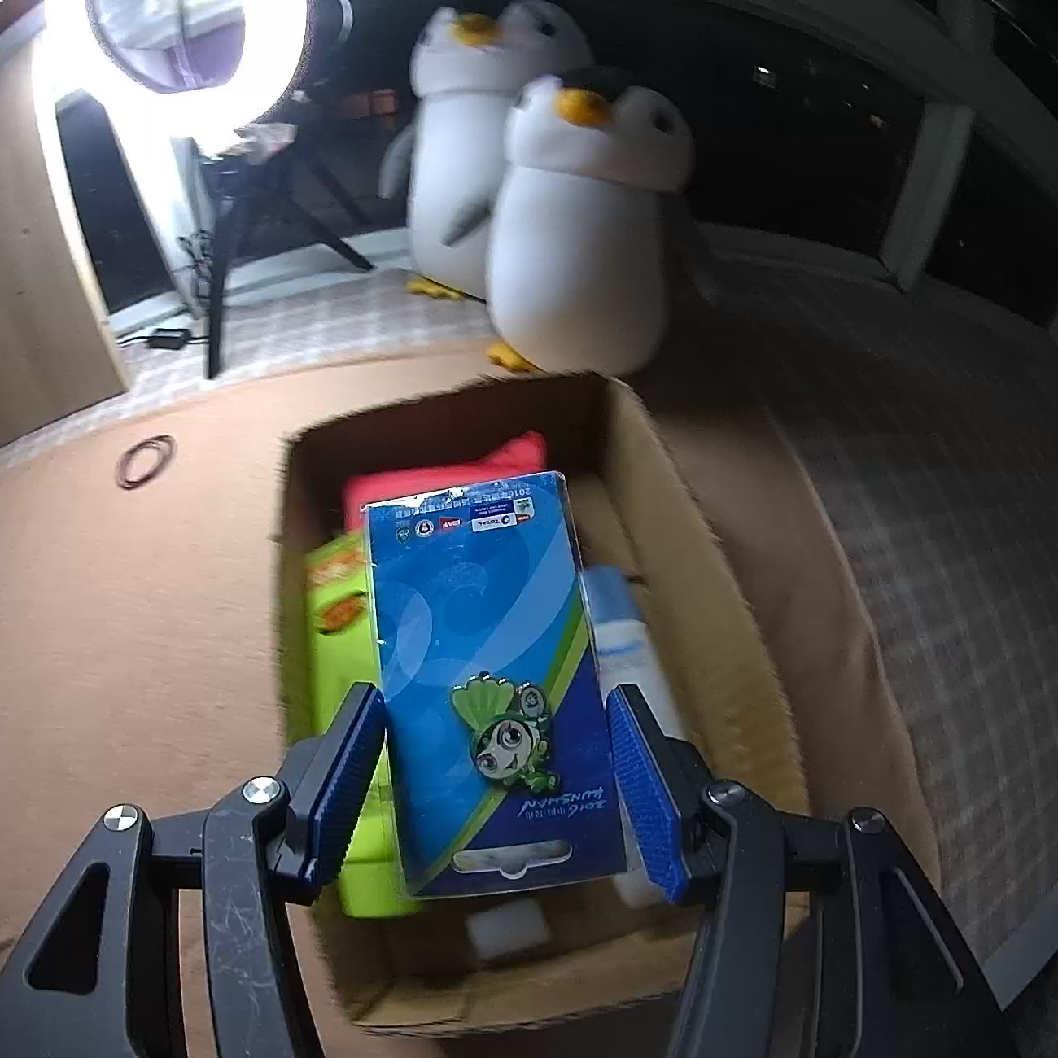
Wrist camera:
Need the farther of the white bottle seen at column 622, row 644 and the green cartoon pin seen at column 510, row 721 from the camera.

white bottle

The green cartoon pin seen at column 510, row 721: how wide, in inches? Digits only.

0.8

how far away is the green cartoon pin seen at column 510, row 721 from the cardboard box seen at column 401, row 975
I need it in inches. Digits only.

5.8

